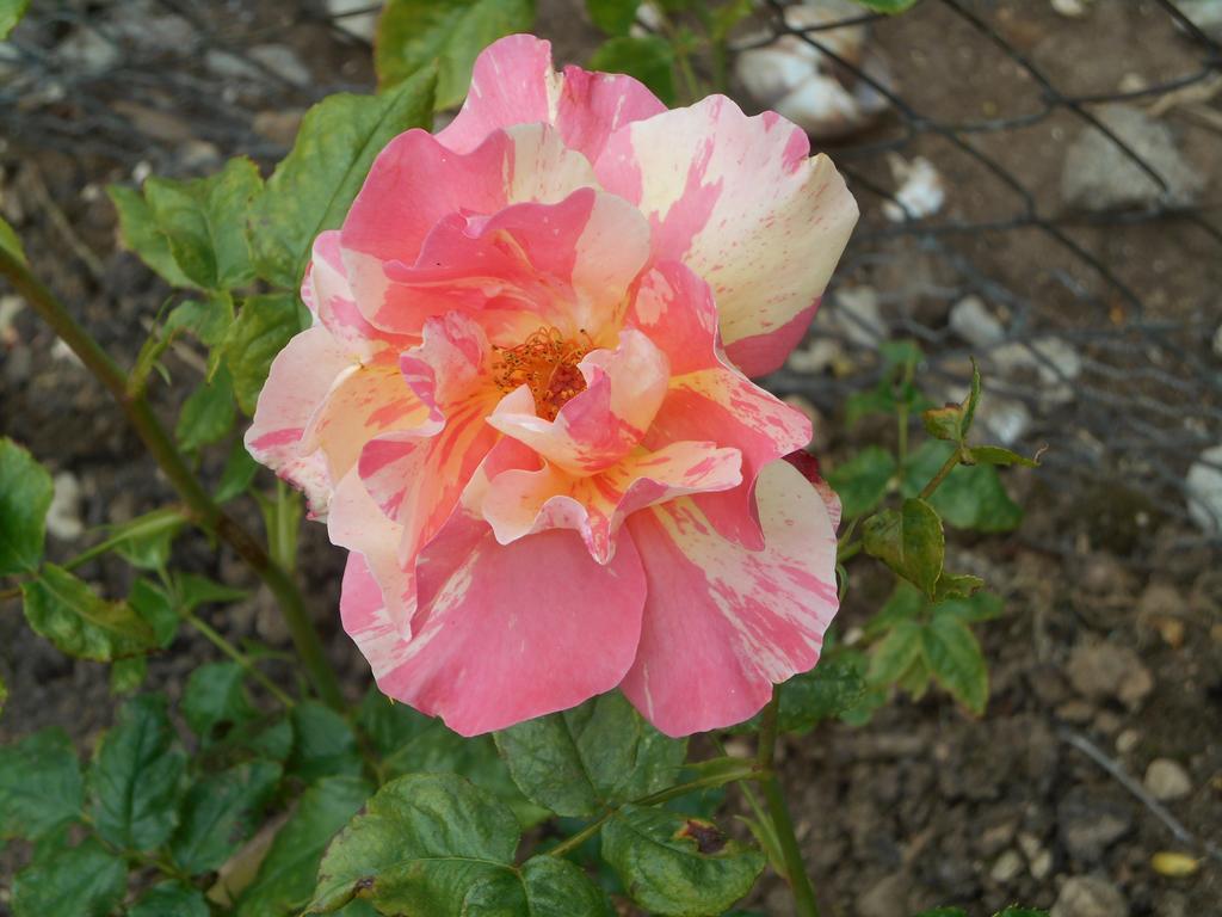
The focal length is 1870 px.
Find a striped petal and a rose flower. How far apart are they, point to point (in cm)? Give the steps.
Striped petal: pixel (736, 215), depth ≈ 25.9 cm
Rose flower: pixel (568, 402), depth ≈ 25.2 cm
Gap in the image plane ≈ 3.5 cm
Depth gap = 25.9 - 25.2 = 0.7 cm
Total distance = √(gap in the image plane² + depth gap²) = √(3.5² + 0.7²) = 3.6 cm
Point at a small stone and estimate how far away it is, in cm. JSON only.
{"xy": [1119, 172], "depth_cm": 54.2}
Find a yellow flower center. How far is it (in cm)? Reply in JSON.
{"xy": [544, 368], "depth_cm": 28.3}
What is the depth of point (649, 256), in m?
0.260
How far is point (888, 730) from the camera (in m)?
0.471
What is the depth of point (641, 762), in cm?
29.7
